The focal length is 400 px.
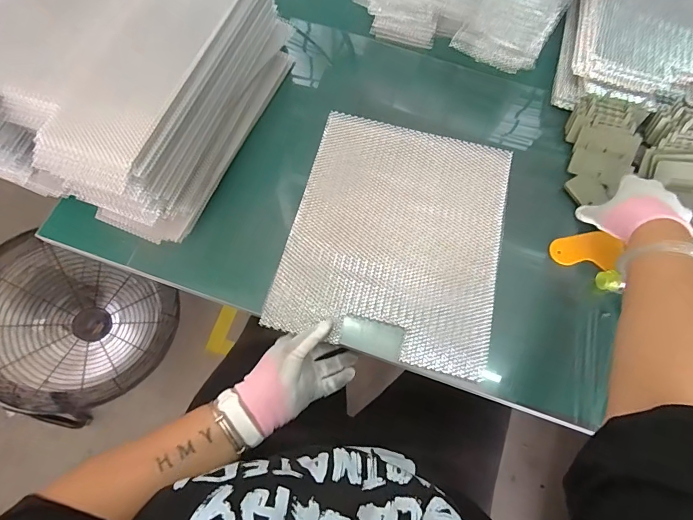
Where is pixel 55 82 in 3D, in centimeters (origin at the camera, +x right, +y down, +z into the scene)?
(-30.6, -18.7, 41.7)

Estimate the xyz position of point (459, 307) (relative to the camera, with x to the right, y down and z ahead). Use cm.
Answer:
(14.2, 6.0, 49.9)

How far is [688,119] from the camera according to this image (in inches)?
22.09

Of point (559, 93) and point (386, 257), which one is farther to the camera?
point (559, 93)

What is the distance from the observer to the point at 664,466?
257 millimetres

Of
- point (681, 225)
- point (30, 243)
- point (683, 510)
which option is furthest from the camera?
point (30, 243)

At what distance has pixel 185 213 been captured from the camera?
49.5 centimetres

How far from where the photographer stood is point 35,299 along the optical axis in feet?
2.78

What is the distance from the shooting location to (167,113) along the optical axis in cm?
40.7

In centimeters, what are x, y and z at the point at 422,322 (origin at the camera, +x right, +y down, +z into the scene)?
(9.5, 7.8, 49.2)

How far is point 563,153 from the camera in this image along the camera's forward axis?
0.61 metres

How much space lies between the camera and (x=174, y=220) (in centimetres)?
49.6

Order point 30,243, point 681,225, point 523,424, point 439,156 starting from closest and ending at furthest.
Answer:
point 681,225
point 439,156
point 30,243
point 523,424

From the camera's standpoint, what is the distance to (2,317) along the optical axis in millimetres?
813

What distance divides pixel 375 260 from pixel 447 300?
105 mm

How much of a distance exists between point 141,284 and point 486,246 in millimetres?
855

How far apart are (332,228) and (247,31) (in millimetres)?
274

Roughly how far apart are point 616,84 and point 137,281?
1.06 m

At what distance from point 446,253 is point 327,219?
6.51 inches

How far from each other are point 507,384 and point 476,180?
310 mm

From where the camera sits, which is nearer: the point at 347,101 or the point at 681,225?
the point at 681,225

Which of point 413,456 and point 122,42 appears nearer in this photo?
point 122,42

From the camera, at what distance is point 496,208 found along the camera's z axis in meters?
0.55
